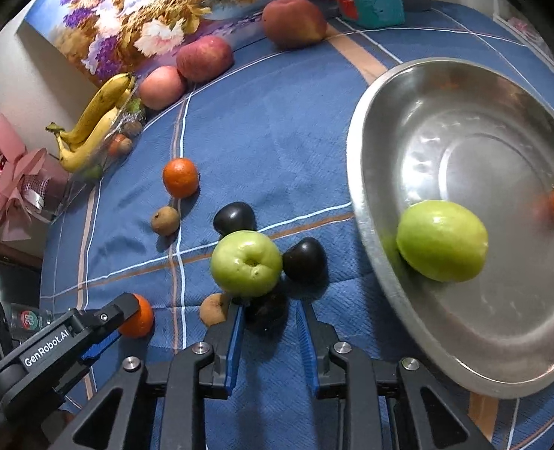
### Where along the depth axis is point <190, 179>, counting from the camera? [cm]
The camera is 17.6 centimeters from point <190, 179>.

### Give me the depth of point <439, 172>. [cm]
Approximately 12.2 centimeters.

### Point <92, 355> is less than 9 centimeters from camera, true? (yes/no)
no

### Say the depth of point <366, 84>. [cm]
15.8 centimeters, roughly.

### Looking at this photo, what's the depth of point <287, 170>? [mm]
I'd estimate 162 millimeters.

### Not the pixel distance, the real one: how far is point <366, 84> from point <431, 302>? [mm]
Close to 170 millimeters.

